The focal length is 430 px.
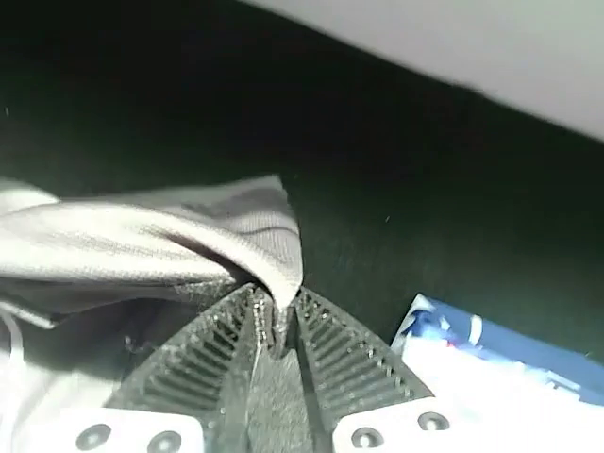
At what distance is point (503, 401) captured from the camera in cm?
18.8

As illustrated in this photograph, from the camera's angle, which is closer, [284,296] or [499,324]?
[284,296]

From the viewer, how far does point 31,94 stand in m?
0.25

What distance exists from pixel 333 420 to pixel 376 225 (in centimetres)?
19.2

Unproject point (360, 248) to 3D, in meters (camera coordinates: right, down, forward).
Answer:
(0.038, 0.017, 0.258)

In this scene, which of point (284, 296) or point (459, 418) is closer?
point (459, 418)

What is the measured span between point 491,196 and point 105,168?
0.796ft

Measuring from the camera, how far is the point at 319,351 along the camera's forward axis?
0.10 metres

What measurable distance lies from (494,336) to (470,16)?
184 millimetres

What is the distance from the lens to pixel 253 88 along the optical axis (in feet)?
0.92

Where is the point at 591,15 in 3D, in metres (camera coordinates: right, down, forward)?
(0.156, -0.108, 0.225)

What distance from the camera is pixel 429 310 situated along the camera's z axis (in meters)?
0.24

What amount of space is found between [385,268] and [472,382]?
82 millimetres

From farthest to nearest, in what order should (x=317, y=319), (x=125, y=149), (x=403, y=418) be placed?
(x=125, y=149)
(x=317, y=319)
(x=403, y=418)

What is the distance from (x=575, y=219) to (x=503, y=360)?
14.0 cm

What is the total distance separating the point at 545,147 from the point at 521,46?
0.08 metres

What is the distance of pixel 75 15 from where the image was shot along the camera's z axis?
0.27 m

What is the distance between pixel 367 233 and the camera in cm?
26.1

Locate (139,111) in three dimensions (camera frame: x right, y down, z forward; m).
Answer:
(-0.096, -0.066, 0.261)

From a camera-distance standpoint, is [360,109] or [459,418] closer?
[459,418]

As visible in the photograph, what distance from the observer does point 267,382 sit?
0.23 metres

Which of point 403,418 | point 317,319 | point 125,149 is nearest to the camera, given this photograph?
point 403,418

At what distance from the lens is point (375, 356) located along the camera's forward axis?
97mm
